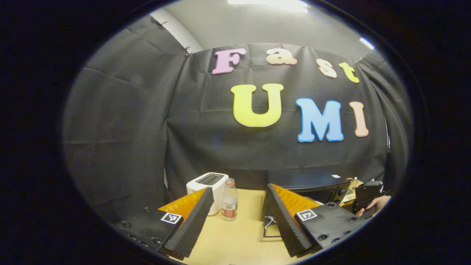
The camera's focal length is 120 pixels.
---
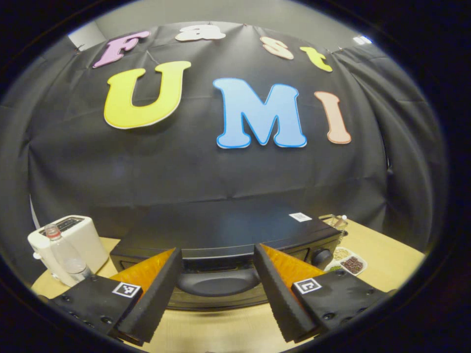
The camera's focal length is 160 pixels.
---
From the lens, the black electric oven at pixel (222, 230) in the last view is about 23 cm away.
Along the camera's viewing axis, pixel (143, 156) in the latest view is 43 cm out.
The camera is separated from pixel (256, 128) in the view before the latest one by 72 cm.
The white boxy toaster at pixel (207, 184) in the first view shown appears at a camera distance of 44 cm.
